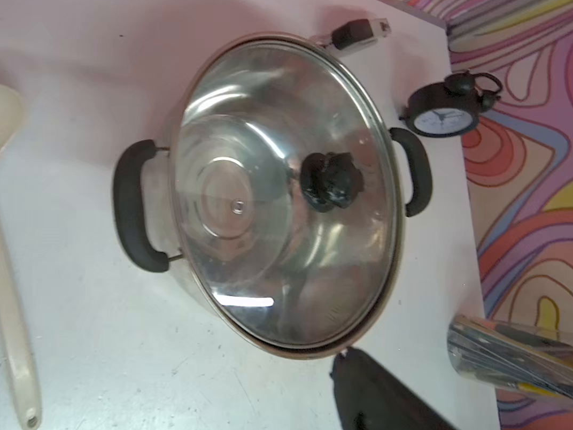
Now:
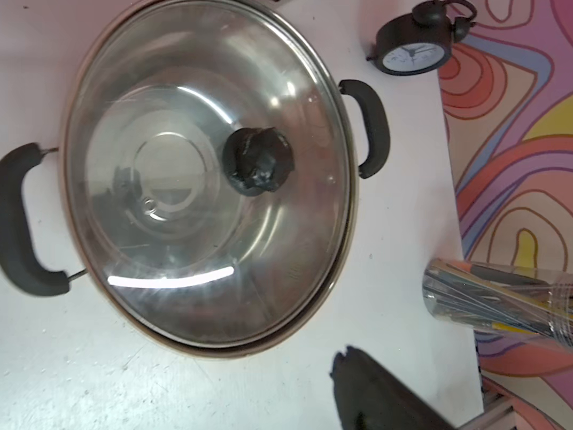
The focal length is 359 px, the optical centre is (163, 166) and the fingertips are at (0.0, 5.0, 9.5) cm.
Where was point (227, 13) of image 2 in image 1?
[300, 59]
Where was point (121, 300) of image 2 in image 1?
[206, 286]
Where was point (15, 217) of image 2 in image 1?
[136, 197]
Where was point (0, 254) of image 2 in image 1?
[121, 228]
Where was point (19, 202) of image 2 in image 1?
[138, 186]
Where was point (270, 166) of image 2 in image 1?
[345, 184]
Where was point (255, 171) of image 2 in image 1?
[331, 188]
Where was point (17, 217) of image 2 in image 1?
[137, 198]
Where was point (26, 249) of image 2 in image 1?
[141, 227]
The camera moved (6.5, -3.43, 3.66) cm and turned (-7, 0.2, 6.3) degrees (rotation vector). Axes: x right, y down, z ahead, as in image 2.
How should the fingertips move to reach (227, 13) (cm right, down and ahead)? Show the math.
Match in image 1: (300, 59)
Lens distortion: small
With the camera's turn undone = (300, 59) rotated by (7, -0.2, -6.3) degrees = (290, -6)
Parallax in x = 290 − 227 = 63 px
Pixels from centre = 290 − 163 = 127 px
Depth = (focal length × move right − pixels from centre × move ahead) ÷ parallax = (359 × 6.5 − 127 × 3.66) ÷ 63 = (2333.5 − 464.82) ÷ 63 = 1868.68 ÷ 63 = 29.7 cm
Right of the camera ≈ 5.3 cm
Down from the camera ≈ -11.8 cm
From the fingertips = (right, down, depth) − fingertips = (5.3, -11.8, 29.7) − (0.0, 5.0, 9.5) = (5.3, -16.8, 20.2) cm
Between the fingers? no
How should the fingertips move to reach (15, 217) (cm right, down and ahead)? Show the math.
Match in image 1: (136, 197)
Lens distortion: small
With the camera's turn undone = (136, 197) rotated by (7, -0.2, -6.3) degrees = (136, 156)
Parallax in x = 136 − 15 = 121 px
Pixels from centre = 136 − 163 = -27 px
Depth = (focal length × move right − pixels from centre × move ahead) ÷ parallax = (359 × 6.5 − (-27) × 3.66) ÷ 121 = (2333.5 − (-98.82)) ÷ 121 = 2432.32 ÷ 121 = 20.1 cm
Right of the camera ≈ -8.3 cm
Down from the camera ≈ 2.7 cm
From the fingertips = (right, down, depth) − fingertips = (-8.3, 2.7, 20.1) − (0.0, 5.0, 9.5) = (-8.3, -2.3, 10.6) cm
Between the fingers? no
